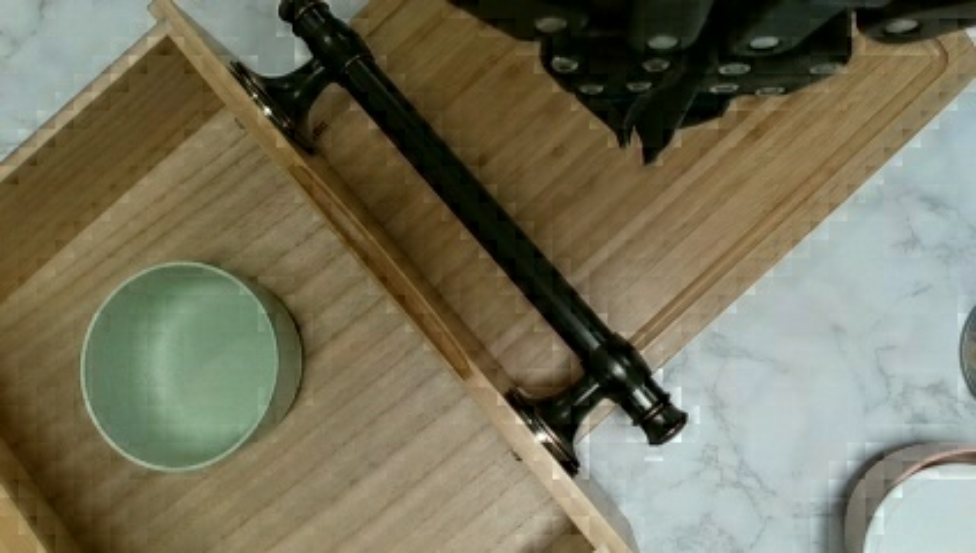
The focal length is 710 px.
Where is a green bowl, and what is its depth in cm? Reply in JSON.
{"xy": [178, 365], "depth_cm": 43.0}
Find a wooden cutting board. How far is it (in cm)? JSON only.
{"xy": [712, 217], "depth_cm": 43.7}
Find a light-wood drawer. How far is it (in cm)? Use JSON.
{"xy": [380, 438], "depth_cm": 42.4}
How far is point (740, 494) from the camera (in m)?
0.43
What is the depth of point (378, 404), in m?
0.42
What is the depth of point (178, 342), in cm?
43.0
